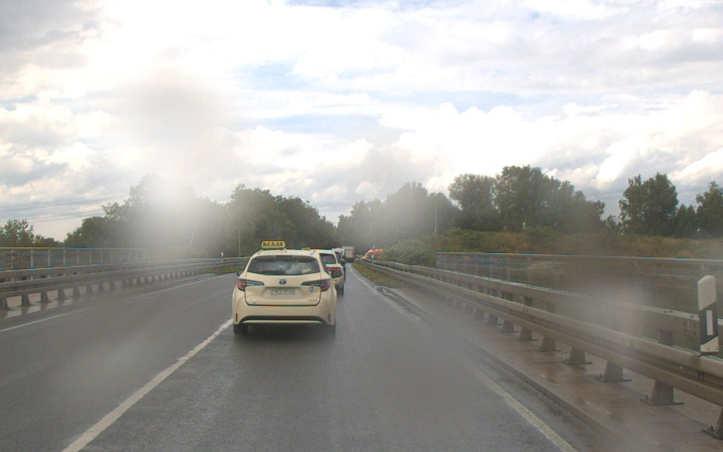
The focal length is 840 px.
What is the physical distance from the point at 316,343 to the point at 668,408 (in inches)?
263

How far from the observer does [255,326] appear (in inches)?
531

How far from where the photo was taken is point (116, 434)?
22.0 feet

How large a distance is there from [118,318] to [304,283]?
234 inches

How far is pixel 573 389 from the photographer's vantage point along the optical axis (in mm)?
8655

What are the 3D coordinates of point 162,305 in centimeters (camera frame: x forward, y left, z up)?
(2124, 505, -193)

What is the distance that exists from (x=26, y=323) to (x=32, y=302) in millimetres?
3821

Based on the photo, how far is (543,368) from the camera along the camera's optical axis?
32.8 feet

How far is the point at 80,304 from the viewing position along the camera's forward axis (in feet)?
68.8

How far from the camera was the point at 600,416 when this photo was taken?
733 centimetres

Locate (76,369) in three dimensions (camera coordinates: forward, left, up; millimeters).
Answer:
(10244, 3504, -1684)

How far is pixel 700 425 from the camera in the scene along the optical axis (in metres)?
6.79

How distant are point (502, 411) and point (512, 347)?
456cm

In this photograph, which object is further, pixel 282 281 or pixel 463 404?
pixel 282 281

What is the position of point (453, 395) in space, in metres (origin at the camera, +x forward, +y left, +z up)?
(8.64, -0.94, -1.66)

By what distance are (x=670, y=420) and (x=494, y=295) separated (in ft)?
28.9

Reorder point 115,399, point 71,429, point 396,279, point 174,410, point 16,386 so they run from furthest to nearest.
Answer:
point 396,279 → point 16,386 → point 115,399 → point 174,410 → point 71,429

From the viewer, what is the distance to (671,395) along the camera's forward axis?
25.6 feet

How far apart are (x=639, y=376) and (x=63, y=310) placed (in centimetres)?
1432

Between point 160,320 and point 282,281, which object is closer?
point 282,281

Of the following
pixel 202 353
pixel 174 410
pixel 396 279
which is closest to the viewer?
pixel 174 410

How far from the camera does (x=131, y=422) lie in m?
7.12

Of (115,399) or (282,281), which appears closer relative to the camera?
(115,399)
